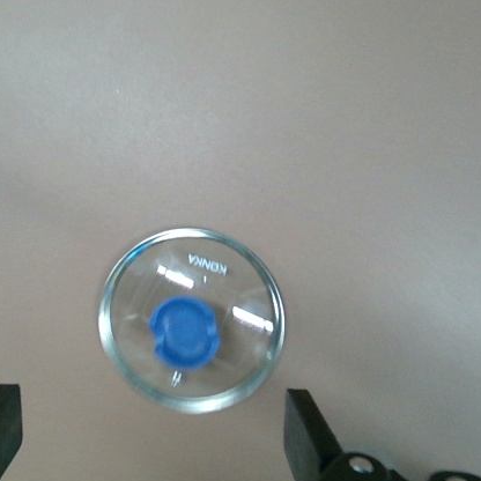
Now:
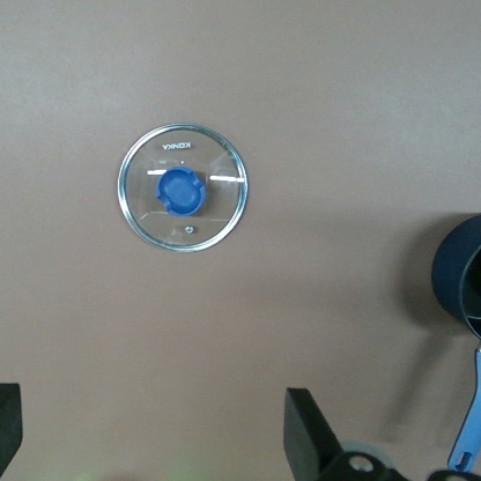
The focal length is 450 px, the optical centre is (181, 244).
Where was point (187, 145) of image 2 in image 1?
[222, 268]
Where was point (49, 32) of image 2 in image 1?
[109, 48]
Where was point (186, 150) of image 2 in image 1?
[217, 274]
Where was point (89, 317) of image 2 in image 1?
hidden
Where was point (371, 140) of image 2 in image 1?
[469, 370]
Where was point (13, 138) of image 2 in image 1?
[5, 156]
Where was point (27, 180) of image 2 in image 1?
out of view
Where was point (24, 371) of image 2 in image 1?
out of view
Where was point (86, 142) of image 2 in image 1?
[93, 203]
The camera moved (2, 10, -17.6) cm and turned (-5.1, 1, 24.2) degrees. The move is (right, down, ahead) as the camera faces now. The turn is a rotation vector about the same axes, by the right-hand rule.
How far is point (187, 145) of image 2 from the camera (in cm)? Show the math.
Match in image 1: (222, 268)
Lens distortion: small
With the camera's turn undone = (222, 268) rotated by (5.1, -1, -24.2) degrees = (212, 212)
Disparity in y = 212 - 145 = 67 px
Pixels from centre = 212 - 244 = -32 px
Depth = (focal length × move down - pixels from centre × move ahead) / disparity = (450 × 10 - (-32) × (-17.6)) / 67 = (4500 - 563.2) / 67 = 3936.8 / 67 = 58.8 cm
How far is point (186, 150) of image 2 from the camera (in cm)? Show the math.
Match in image 1: (217, 274)
Lens distortion: small
With the camera's turn undone = (217, 274) rotated by (5.1, -1, -24.2) degrees = (210, 219)
Disparity in y = 219 - 150 = 69 px
Pixels from centre = 219 - 244 = -25 px
Depth = (focal length × move down - pixels from centre × move ahead) / disparity = (450 × 10 - (-25) × (-17.6)) / 69 = (4500 - 440) / 69 = 4060 / 69 = 58.8 cm
